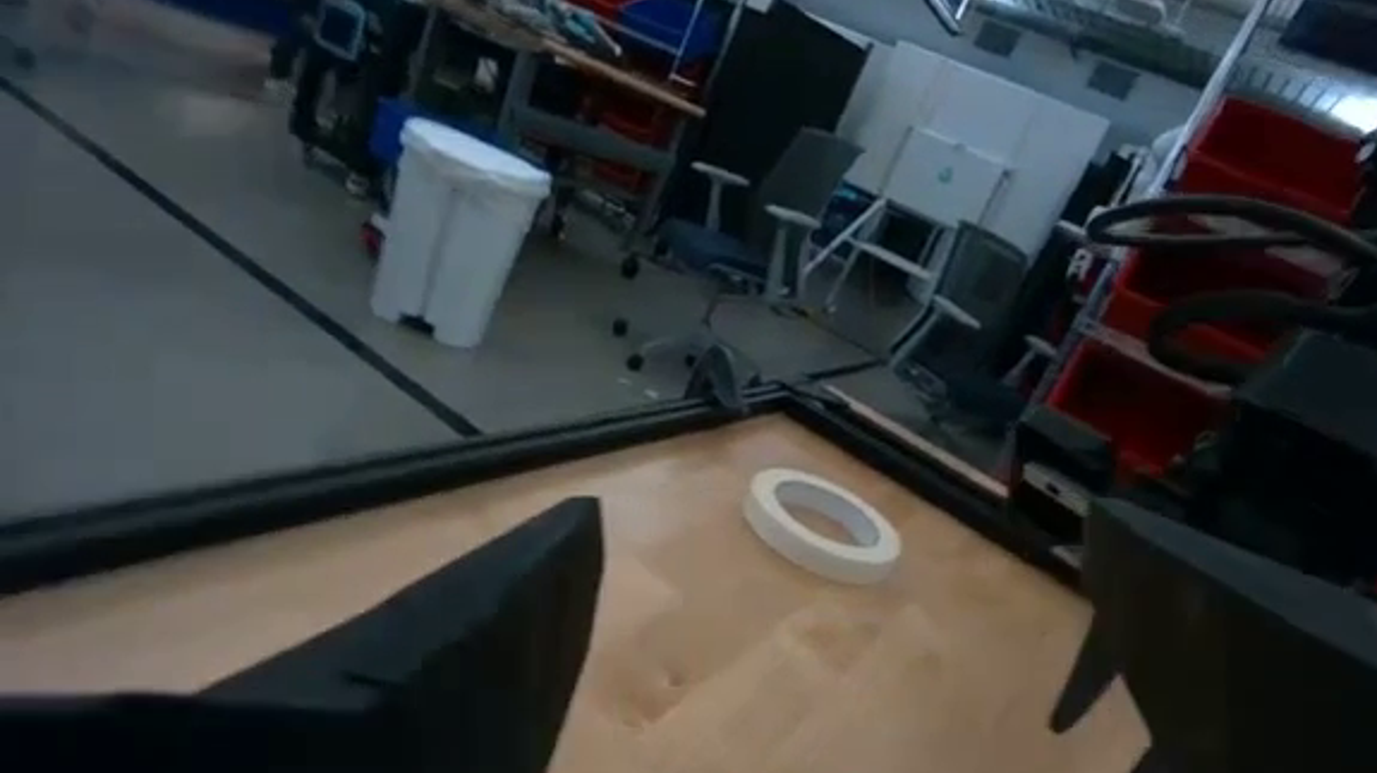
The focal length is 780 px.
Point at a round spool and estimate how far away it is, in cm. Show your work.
Position in the image: (853, 563)
Endpoints: (750, 491), (893, 563)
Size in the image = √((893 − 750)² + (563 − 491)²) = 160 px
Physical size ≈ 10.7 cm
Distance from the camera = focal length × physical size / size in the image = 780 × 10.7 / 160 = 52.2 cm
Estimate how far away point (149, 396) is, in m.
1.672
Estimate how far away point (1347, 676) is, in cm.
6.3
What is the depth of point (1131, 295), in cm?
170.5
